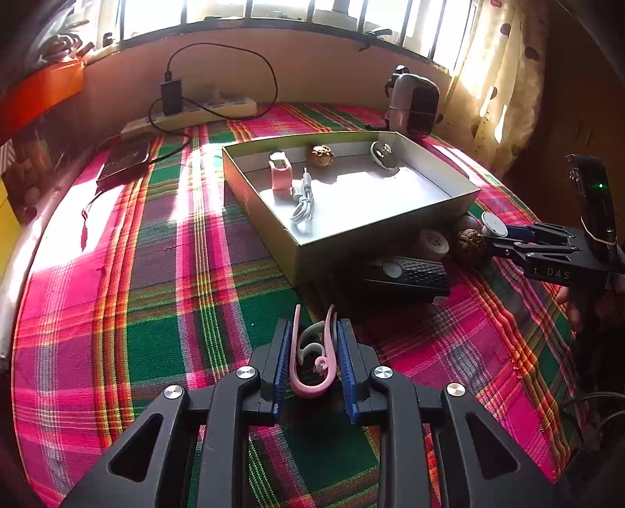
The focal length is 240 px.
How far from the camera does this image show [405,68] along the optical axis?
32.6 cm

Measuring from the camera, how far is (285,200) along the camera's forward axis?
0.662ft

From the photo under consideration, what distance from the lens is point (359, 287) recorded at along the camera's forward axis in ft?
0.439

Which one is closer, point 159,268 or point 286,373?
point 286,373

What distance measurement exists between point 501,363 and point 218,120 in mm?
499

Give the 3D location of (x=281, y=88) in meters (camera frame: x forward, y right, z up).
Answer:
(0.449, -0.074, 0.414)

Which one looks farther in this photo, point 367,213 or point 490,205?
point 490,205

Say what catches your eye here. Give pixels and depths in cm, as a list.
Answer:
- pink U-shaped clip [308, 390]: 9.9 cm
- open white box [391, 230]: 15.8 cm

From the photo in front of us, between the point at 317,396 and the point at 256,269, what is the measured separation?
87 mm

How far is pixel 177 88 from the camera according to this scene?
286 millimetres

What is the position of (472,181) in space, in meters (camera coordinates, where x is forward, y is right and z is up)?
(0.328, 0.275, 0.145)

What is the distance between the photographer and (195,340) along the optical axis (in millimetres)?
118

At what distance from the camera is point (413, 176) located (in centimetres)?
27.6

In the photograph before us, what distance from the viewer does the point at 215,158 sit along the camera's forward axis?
9.66 inches

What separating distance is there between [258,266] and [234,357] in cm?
6.3

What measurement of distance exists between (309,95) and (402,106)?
0.877 feet

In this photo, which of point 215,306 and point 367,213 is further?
point 367,213

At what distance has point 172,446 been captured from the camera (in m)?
0.043
